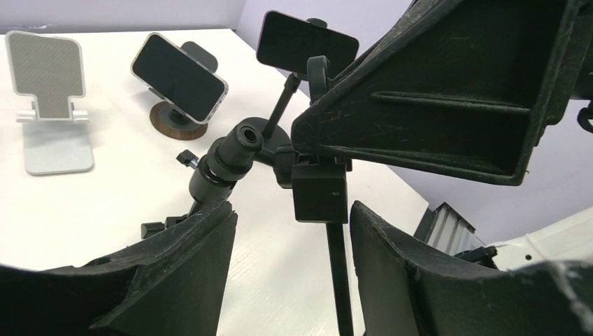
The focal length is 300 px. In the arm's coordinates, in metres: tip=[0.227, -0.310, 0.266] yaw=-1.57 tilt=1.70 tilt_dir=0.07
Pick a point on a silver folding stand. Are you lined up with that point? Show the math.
Silver folding stand: pixel (44, 56)
Spot straight below the gripper: (291, 205)
Offset right in the image: about -0.250 m
Offset up in the image: about 0.233 m
Image right, in the arm's axes = (cos(yaw), sin(yaw)) = (cos(-1.57), sin(-1.57)) = (0.001, -1.000)
Image up, in the arm's axes = (-sin(yaw), cos(yaw)) = (1.000, 0.001)
Move = offset right * image right + offset up * image up = -0.250 * (0.001, -1.000) + 0.233 * (1.000, 0.001) = (0.233, 0.250) m
Goal = tip + move = (0.227, -0.310) + (0.233, 0.250) = (0.460, -0.060) m
Distance to move = sqrt(0.233^2 + 0.250^2) = 0.342 m
Lined up (within 0.02 m)? 0.342 >= 0.02, so no
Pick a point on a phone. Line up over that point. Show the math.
Phone: pixel (194, 90)
Spot straight below the gripper: (291, 205)
Offset right in the image: about -0.097 m
Offset up in the image: about 0.308 m
Image right, in the arm's axes = (cos(yaw), sin(yaw)) = (cos(-1.57), sin(-1.57)) = (0.001, -1.000)
Image up, in the arm's axes = (-sin(yaw), cos(yaw)) = (1.000, 0.001)
Move = offset right * image right + offset up * image up = -0.097 * (0.001, -1.000) + 0.308 * (1.000, 0.001) = (0.308, 0.097) m
Goal = tip + move = (0.227, -0.310) + (0.308, 0.097) = (0.535, -0.213) m
Distance to move = sqrt(0.308^2 + 0.097^2) = 0.323 m
Lined up already (within 0.02 m)? 0.323 >= 0.02, so no
